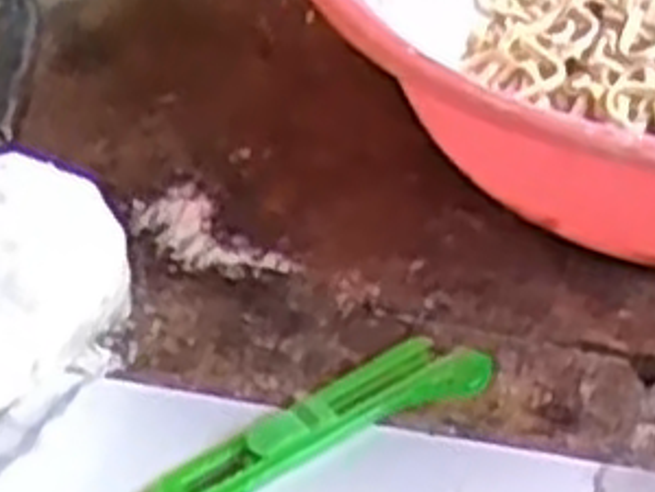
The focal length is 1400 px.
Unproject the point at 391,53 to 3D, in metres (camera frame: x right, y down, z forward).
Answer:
(0.026, -0.076, 0.556)

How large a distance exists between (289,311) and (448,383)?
89 mm

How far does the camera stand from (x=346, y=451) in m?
0.523

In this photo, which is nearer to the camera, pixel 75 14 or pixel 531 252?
pixel 531 252

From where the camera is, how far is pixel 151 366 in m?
0.585

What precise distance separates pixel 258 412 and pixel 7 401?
9.4 cm

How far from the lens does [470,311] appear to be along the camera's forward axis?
601 millimetres

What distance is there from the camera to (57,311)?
0.549 meters

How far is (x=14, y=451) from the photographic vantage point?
21.17 inches

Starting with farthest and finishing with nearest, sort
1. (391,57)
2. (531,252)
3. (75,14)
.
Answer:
(75,14) → (531,252) → (391,57)

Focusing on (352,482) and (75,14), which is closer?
(352,482)

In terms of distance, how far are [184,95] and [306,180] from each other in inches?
3.81

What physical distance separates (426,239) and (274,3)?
18.8cm

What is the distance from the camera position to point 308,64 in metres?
0.722

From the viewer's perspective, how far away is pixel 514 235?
2.071 ft

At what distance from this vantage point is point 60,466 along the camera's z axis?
53.8cm

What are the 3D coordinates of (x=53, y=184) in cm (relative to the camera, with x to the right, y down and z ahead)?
(-10.4, -2.3, 55.5)

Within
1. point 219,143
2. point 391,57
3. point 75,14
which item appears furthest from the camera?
point 75,14

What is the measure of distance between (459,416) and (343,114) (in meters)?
0.193

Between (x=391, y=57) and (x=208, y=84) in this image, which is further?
(x=208, y=84)

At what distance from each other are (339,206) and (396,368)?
0.125m

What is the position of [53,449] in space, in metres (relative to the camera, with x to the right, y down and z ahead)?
(-0.103, 0.077, 0.543)

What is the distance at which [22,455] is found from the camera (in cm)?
53.6
